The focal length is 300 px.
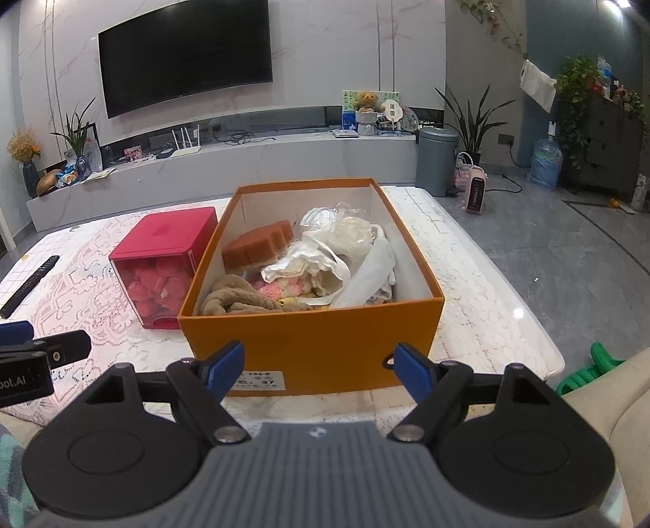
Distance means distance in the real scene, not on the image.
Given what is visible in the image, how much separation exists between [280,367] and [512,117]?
8.450 feet

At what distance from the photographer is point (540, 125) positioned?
182.3 centimetres

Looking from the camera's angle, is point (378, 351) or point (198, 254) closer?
point (378, 351)

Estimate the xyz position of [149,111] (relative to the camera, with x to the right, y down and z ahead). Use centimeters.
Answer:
(-117.1, -111.9, 159.6)

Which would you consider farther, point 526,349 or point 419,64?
point 419,64

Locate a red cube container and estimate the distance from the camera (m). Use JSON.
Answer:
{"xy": [162, 263], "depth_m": 0.300}

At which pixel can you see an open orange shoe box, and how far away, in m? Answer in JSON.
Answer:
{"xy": [308, 345], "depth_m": 0.229}

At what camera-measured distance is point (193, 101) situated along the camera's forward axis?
1621 mm

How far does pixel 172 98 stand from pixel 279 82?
0.692 metres

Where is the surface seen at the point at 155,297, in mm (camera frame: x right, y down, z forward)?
(-199, 26, 324)

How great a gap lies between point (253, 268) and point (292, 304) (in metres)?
0.062

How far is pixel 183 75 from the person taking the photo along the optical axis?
1.426 m

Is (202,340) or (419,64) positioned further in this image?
(419,64)

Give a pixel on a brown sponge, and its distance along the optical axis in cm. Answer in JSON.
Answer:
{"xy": [260, 245], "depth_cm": 32.7}

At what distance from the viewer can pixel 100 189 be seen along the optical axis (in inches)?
64.56

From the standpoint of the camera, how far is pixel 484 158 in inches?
80.28

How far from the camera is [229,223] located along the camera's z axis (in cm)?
37.2

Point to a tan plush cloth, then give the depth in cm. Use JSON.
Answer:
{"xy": [239, 302], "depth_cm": 25.9}

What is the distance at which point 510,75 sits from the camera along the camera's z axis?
159.7cm

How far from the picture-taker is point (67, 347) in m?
0.201

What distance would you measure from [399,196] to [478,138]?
159.9 cm

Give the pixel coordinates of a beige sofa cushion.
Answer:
[609,406]
